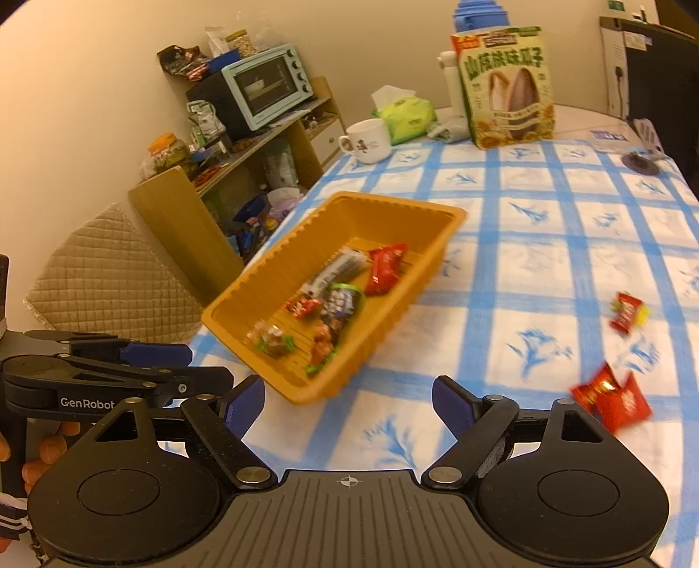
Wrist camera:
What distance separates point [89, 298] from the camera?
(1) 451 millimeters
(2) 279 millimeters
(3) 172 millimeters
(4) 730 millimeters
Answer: (4) 730 millimeters
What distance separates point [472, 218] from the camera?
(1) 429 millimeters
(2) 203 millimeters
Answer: (1) 429 millimeters
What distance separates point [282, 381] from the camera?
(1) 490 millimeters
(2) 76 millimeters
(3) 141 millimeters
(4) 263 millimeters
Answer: (4) 263 millimeters
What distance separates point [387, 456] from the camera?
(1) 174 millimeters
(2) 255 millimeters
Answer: (2) 255 millimeters
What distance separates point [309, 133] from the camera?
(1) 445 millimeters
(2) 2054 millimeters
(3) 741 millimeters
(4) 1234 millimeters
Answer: (4) 1234 millimeters
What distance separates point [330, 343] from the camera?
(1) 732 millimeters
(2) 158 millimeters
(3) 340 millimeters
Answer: (3) 340 millimeters
